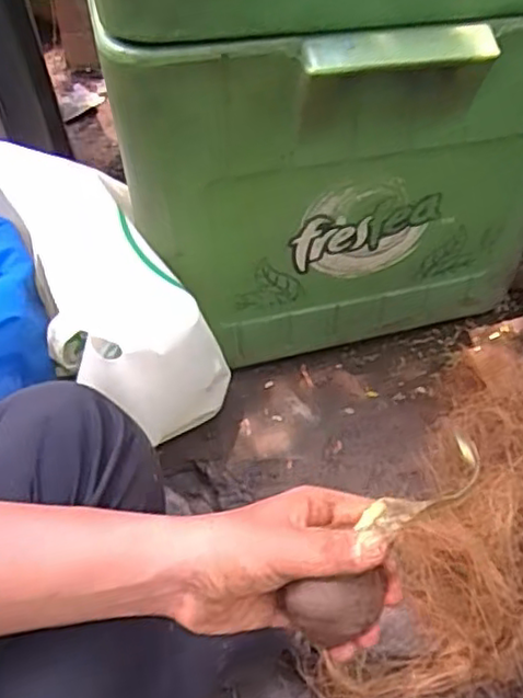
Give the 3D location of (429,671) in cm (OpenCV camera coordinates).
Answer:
(13.9, 26.0, 60.1)

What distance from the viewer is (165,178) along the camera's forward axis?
1.919ft

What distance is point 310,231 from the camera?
2.159ft

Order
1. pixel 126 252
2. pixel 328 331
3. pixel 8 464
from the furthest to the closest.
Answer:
pixel 328 331, pixel 126 252, pixel 8 464

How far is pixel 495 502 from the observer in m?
0.59

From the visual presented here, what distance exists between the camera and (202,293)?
0.70 m

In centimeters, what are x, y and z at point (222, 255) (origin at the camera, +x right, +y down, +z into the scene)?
(-3.6, -9.0, 66.6)

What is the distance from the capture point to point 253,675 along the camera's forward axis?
625 millimetres

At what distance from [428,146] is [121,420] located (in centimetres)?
34.9

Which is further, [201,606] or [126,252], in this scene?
[126,252]

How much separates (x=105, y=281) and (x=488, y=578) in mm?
404

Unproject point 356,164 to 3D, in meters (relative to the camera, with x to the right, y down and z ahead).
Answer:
(0.084, -0.163, 0.601)

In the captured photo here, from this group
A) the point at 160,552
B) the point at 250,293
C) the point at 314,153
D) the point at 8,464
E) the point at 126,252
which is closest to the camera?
the point at 160,552

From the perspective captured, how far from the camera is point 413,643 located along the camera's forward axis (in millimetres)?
612

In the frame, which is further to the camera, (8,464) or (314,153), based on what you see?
(314,153)

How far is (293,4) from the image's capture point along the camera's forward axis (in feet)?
1.53

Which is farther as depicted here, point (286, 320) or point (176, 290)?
point (286, 320)

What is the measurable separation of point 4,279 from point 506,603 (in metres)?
0.51

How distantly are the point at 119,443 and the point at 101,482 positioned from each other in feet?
0.10

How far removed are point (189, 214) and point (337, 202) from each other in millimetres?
135

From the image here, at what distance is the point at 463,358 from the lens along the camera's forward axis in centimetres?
80.9

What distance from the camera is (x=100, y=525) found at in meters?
0.42

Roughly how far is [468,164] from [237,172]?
0.22 m
